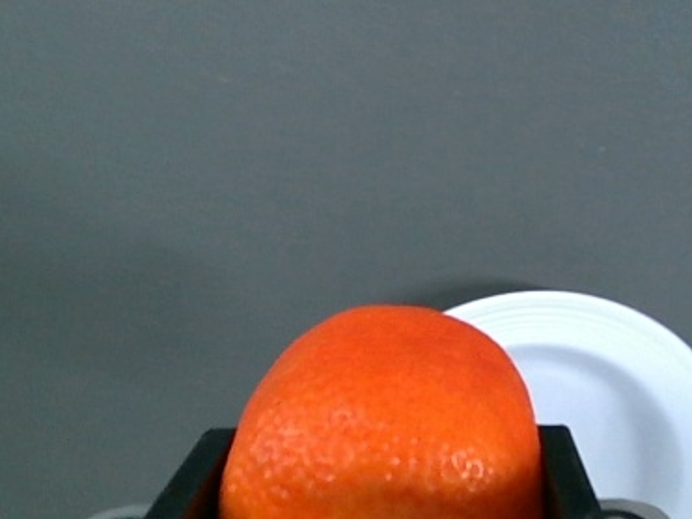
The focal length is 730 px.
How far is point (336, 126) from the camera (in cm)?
37.1
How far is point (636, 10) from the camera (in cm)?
36.2
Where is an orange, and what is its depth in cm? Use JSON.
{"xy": [381, 503], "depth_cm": 11.9}
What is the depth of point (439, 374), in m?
0.132
